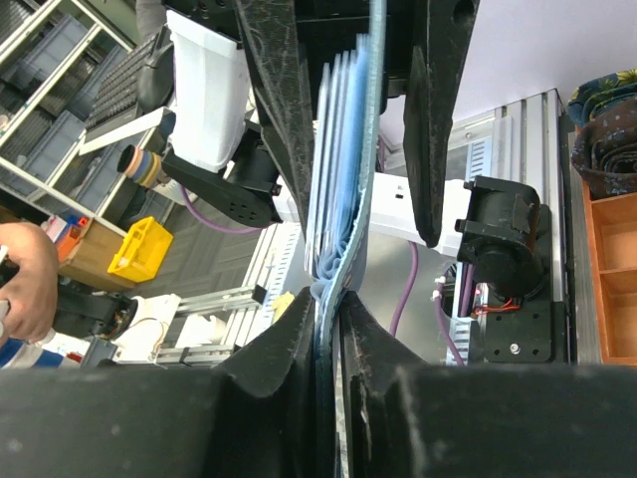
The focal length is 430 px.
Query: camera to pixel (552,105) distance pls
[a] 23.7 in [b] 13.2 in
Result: a
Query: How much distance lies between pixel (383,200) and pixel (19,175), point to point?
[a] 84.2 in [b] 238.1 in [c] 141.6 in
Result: c
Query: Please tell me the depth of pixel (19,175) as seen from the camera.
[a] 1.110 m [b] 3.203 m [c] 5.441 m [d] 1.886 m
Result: b
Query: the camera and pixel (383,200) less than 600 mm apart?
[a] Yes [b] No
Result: a
